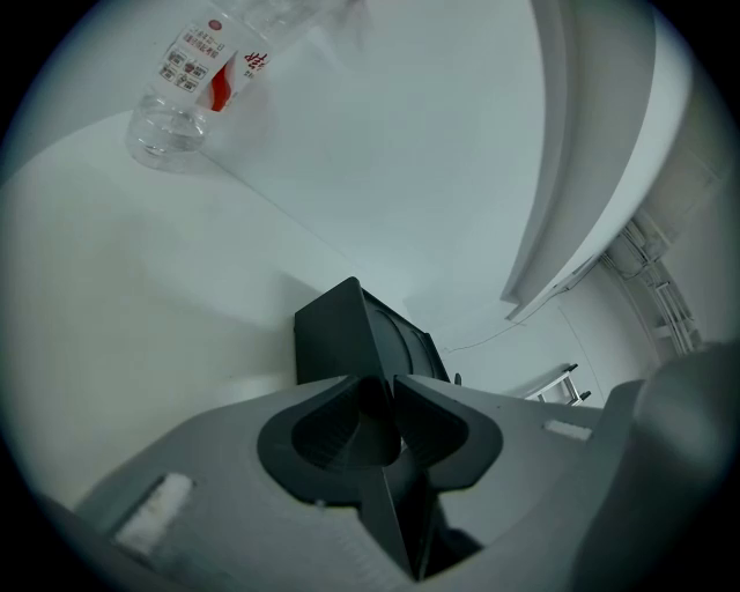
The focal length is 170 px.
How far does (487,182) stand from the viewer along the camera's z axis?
294 millimetres

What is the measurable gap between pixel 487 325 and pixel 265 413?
2151mm

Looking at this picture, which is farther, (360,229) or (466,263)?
(466,263)

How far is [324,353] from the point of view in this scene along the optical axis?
0.421 feet

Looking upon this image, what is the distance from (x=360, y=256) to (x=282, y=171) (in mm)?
226

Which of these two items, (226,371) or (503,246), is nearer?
(226,371)

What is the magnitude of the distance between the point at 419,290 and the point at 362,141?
20.37 inches

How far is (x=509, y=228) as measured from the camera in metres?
0.46

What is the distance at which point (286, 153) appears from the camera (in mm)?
170

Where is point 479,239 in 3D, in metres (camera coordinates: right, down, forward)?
(0.324, -0.161, 0.469)

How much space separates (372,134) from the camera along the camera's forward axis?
0.602 ft

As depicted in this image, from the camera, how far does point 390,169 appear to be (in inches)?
9.18

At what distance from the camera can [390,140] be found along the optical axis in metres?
0.20

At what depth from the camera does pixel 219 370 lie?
0.09 meters

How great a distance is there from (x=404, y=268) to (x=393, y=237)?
5.19 inches

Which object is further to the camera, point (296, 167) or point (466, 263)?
point (466, 263)

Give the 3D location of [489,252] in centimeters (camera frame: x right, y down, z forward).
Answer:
(42.5, -14.6, 55.5)
